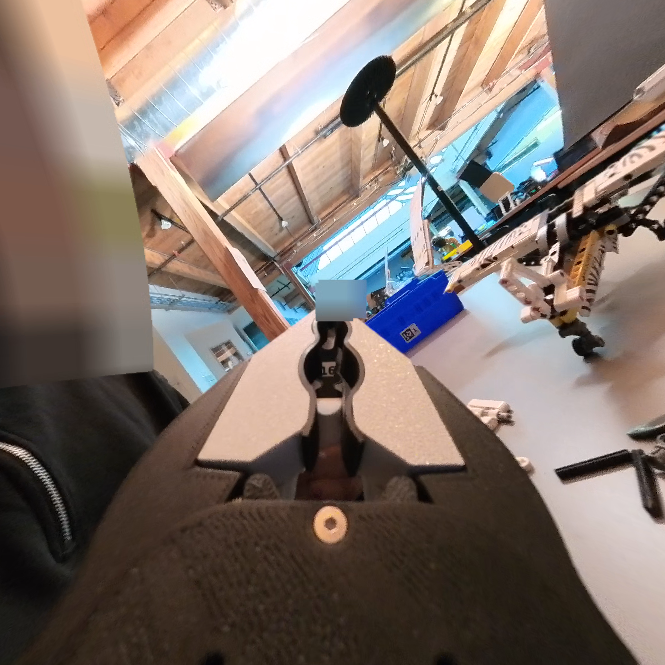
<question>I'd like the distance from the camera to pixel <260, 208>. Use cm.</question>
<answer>491.0</answer>
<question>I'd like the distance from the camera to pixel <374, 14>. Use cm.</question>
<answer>223.2</answer>
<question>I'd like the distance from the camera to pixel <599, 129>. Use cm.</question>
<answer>38.7</answer>
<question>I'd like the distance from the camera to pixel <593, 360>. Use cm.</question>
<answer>20.1</answer>
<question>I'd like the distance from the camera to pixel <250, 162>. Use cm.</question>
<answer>235.5</answer>
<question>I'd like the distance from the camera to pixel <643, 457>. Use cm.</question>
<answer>11.8</answer>
